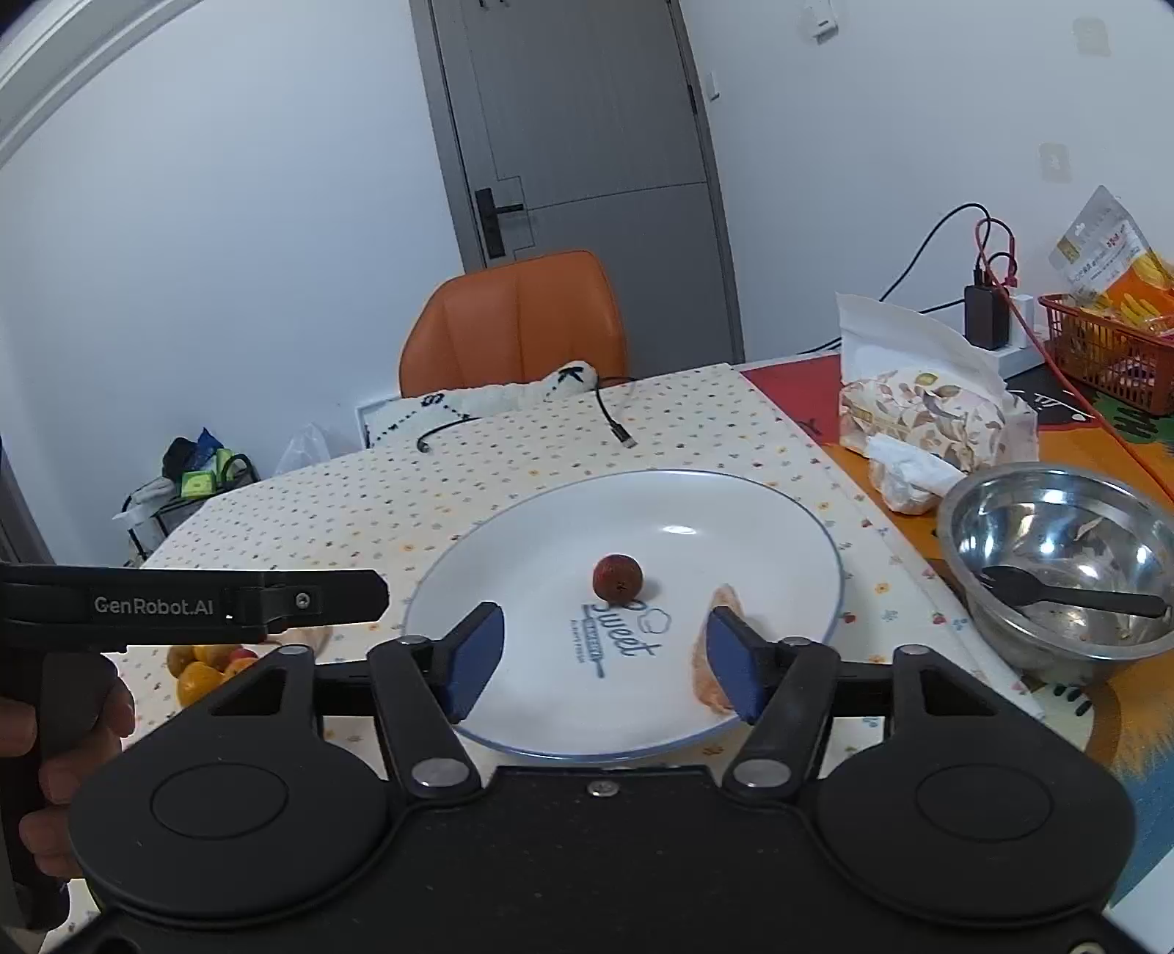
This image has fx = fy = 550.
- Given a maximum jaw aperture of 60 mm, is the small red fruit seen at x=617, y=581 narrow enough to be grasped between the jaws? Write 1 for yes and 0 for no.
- 1
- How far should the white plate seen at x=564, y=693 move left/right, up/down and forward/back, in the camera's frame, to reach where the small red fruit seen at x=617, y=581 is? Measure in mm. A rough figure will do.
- Right by 24 mm, up by 44 mm, forward by 39 mm
